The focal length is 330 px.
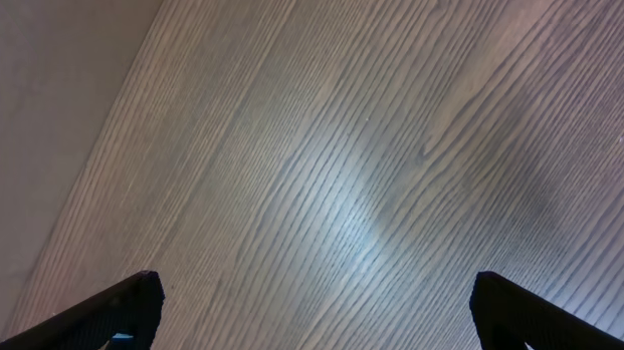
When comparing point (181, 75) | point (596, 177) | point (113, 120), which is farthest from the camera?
point (113, 120)

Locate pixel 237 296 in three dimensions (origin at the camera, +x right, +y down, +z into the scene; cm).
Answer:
(-8.7, 14.2, 38.3)

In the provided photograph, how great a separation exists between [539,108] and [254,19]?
1.029ft

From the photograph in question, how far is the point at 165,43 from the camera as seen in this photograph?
0.411 metres

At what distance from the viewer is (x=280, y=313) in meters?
0.368

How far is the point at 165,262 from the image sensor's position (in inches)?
16.13

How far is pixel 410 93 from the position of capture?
0.332m

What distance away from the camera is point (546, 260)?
30.0 cm

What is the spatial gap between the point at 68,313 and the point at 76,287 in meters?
0.486

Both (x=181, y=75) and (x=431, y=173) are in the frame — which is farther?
(x=181, y=75)

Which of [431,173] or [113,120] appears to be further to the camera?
[113,120]

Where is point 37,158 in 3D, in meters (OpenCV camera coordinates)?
(-0.335, -0.020, 0.394)

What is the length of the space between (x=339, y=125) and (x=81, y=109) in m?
0.327

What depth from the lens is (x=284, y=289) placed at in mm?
367

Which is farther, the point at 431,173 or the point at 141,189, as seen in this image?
the point at 141,189

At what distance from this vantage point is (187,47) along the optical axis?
0.403 meters

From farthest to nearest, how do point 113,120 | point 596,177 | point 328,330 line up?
point 113,120
point 328,330
point 596,177

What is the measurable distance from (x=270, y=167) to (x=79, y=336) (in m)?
0.310

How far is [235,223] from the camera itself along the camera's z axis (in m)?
0.384

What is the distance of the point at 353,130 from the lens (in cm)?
34.8

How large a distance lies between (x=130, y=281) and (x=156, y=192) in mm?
364

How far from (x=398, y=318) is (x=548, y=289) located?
140 millimetres

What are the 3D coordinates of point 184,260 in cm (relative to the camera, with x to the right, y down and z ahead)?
(-15.7, 10.5, 40.2)
